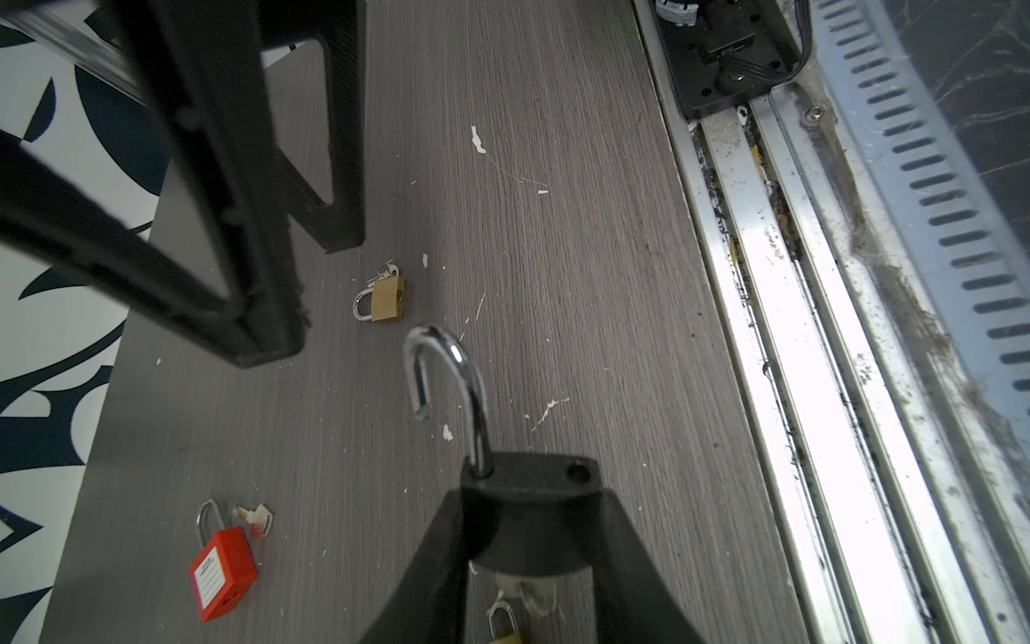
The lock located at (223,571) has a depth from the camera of 28.2 cm.
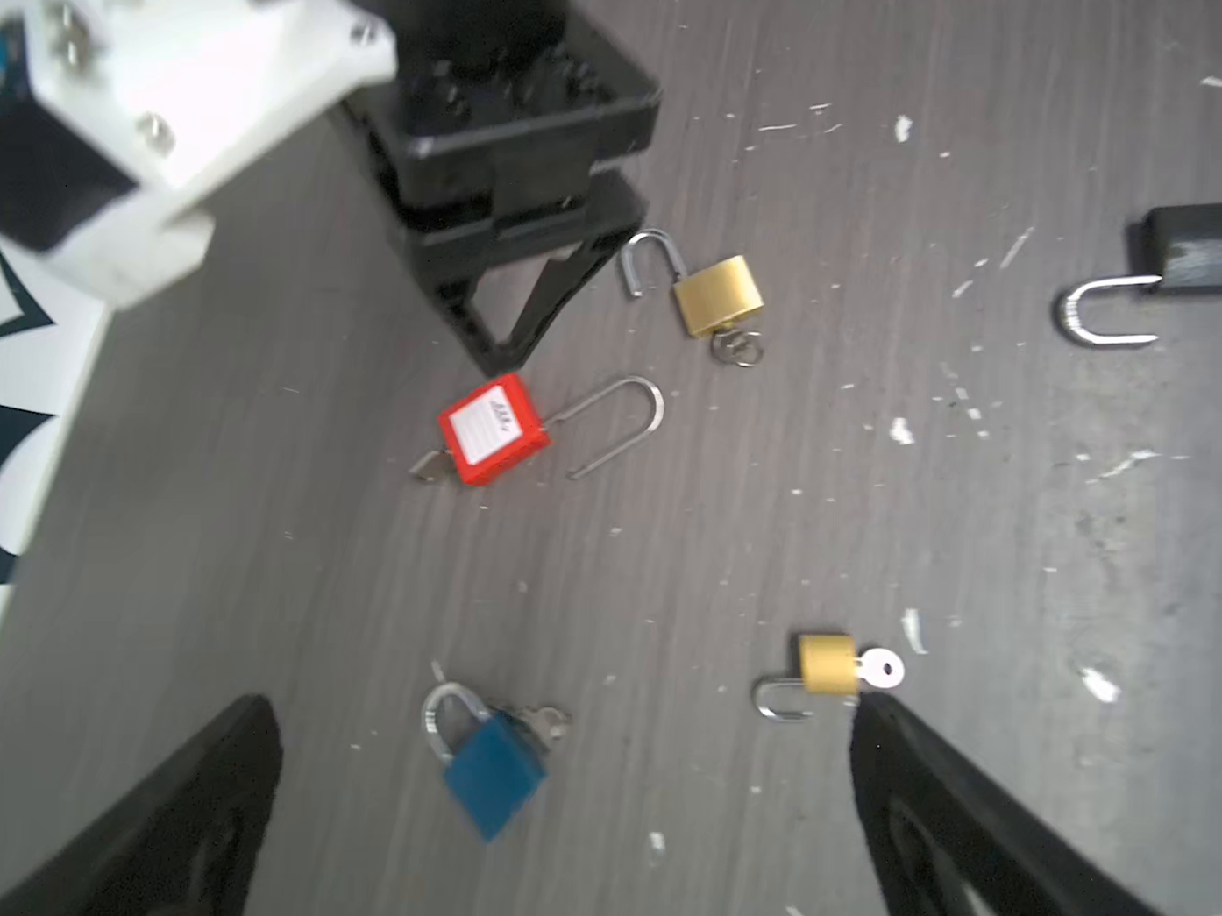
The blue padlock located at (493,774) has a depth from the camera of 26.5 cm.
